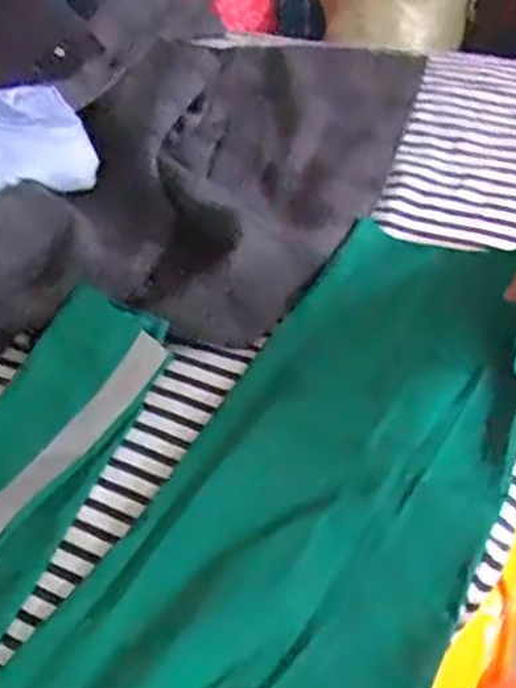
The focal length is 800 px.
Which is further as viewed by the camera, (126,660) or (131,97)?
(131,97)

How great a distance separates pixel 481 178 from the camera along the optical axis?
0.833 meters

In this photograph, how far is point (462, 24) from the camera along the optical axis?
1.677 metres

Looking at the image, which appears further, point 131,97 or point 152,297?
point 131,97

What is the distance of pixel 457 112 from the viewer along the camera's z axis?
91.6cm

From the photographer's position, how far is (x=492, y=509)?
598 mm

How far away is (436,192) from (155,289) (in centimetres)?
31.0

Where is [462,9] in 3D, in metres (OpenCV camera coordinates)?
(0.422, -0.688, 1.639)

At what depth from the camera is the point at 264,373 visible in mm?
706

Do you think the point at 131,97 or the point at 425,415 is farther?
the point at 131,97

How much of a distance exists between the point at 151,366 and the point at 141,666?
0.825 ft

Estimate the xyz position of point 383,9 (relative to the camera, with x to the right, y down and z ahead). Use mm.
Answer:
(261, -691, 1660)

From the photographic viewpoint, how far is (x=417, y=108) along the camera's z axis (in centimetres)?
93.0

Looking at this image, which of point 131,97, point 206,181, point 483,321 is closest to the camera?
point 483,321

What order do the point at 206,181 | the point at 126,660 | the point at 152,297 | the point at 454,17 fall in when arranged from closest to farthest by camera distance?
the point at 126,660
the point at 152,297
the point at 206,181
the point at 454,17

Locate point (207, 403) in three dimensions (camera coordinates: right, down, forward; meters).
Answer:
(-0.043, 0.051, 0.702)

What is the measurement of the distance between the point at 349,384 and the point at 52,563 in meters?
0.271

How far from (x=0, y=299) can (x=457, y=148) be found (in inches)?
19.69

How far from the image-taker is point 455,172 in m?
0.849

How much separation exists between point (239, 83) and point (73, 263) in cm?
35.1

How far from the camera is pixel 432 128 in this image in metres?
0.902

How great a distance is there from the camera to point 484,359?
26.14 inches

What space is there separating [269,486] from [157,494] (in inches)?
3.66
